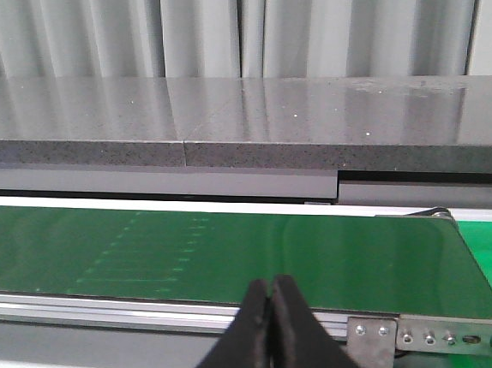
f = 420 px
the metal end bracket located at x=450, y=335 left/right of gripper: right
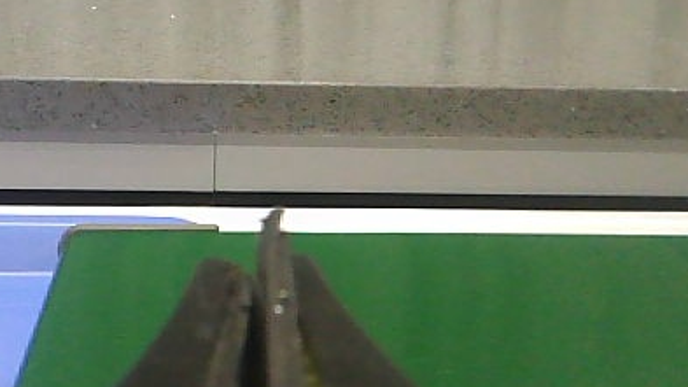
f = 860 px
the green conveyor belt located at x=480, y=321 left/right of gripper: right
